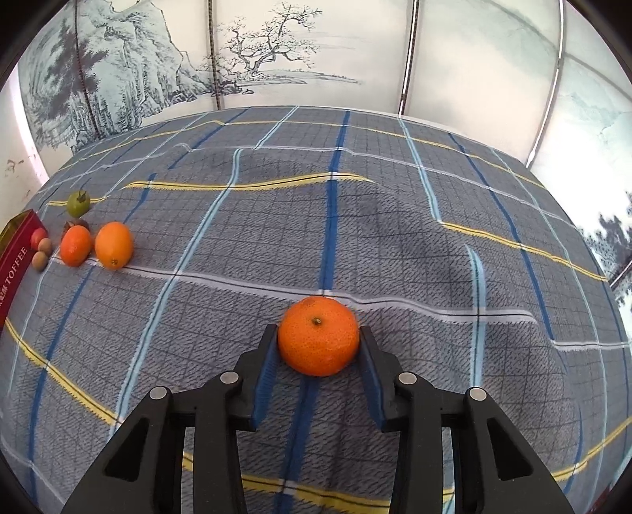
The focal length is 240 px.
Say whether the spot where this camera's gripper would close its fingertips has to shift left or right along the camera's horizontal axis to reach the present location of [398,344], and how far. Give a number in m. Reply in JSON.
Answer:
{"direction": "right", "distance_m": 0.042}

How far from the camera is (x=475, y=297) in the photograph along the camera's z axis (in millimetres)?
127

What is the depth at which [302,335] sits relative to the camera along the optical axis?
101mm

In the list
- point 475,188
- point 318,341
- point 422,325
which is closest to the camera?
point 318,341

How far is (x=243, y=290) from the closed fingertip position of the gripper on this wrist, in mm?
55

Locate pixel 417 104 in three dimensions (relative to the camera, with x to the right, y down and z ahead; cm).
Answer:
(26.0, -42.2, 48.5)

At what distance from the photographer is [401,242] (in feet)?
0.531

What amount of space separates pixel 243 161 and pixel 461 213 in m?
0.229

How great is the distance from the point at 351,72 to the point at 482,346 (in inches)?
24.51

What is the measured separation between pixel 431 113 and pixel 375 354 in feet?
2.164

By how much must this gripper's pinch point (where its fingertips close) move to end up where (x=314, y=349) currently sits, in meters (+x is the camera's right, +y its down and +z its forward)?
(-0.002, -0.002, -0.031)

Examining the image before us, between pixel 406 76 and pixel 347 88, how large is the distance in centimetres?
15.6

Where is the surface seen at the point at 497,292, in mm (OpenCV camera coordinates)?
(114, 16, 122)

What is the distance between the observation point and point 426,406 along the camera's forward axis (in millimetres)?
60

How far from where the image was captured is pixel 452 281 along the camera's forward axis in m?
0.138

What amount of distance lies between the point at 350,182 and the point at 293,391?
0.156 meters

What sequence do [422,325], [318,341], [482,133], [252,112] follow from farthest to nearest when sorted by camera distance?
[482,133]
[252,112]
[422,325]
[318,341]

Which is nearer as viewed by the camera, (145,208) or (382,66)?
(145,208)

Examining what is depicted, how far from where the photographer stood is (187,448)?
0.084 m

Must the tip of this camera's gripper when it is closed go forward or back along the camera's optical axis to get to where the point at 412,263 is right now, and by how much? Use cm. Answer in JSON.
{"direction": "forward", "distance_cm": 2.6}

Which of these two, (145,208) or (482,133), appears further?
(482,133)

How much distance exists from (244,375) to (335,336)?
4.2 centimetres

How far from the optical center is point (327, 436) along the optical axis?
0.311ft

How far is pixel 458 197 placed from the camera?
22.6 cm

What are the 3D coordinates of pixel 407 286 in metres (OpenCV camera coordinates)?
(0.058, 0.012, 0.147)

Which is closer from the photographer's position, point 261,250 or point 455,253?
point 455,253

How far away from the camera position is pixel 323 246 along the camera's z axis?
17.1 cm
